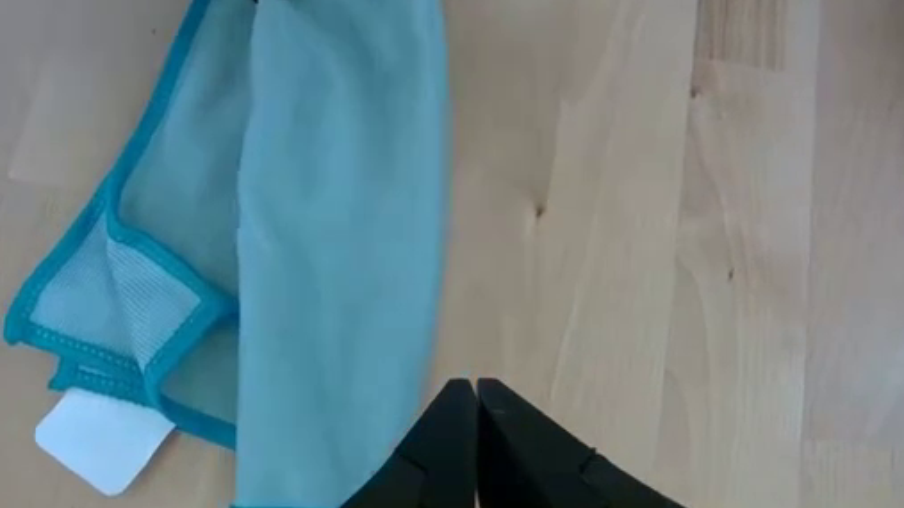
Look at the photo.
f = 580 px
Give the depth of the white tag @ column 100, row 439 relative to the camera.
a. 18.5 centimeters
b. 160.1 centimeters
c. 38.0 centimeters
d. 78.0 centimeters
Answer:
a. 18.5 centimeters
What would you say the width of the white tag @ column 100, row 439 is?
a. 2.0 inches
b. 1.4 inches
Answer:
b. 1.4 inches
